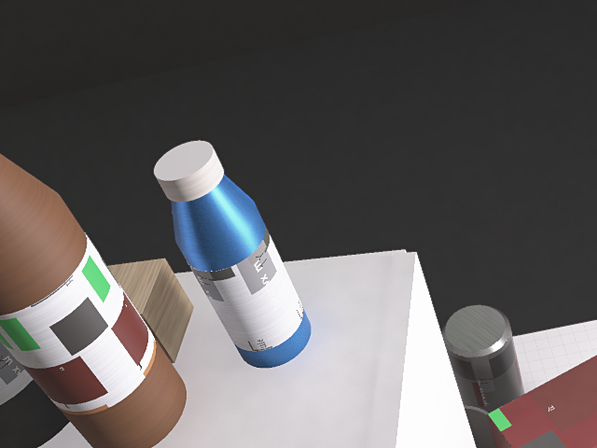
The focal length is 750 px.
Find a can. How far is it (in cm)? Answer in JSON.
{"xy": [482, 357], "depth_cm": 71.0}
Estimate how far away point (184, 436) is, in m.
0.396
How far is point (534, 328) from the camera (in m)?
1.738
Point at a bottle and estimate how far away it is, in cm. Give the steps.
Position in the image: (232, 257)
Edges: (193, 273), (269, 235)
Span in the image = √((269 - 193)² + (273 - 235)²) = 85 px
True span ≈ 4.2 cm
Distance = focal length · true span / span in the image = 750 · 4.2 / 85 = 37.1 cm
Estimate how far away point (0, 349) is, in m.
0.389
